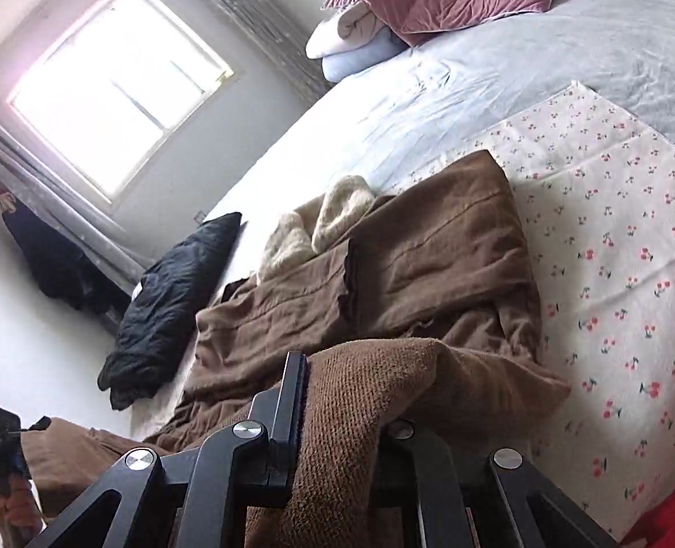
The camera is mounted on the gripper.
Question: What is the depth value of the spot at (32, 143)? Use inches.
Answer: 66.4 in.

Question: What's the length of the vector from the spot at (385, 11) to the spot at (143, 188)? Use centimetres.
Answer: That's roughly 198.2 cm.

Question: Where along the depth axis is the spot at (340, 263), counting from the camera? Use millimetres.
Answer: Close to 469 mm.

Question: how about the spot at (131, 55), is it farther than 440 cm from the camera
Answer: no

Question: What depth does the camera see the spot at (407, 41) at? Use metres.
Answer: That's 1.224 m.

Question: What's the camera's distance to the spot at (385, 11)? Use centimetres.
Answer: The camera is 119.1 cm from the spot at (385, 11).

